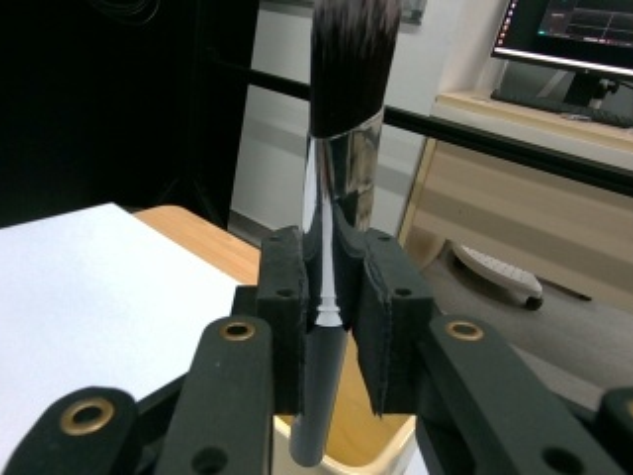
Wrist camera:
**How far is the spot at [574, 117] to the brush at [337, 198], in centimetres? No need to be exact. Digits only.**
142

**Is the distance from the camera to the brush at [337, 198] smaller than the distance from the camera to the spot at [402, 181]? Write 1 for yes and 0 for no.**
1

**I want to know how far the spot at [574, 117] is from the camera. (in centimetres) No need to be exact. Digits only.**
126

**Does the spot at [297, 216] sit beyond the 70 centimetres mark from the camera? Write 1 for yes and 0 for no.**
1

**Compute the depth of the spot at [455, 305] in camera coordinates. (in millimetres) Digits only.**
1689

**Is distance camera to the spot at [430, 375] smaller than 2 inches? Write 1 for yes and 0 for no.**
0

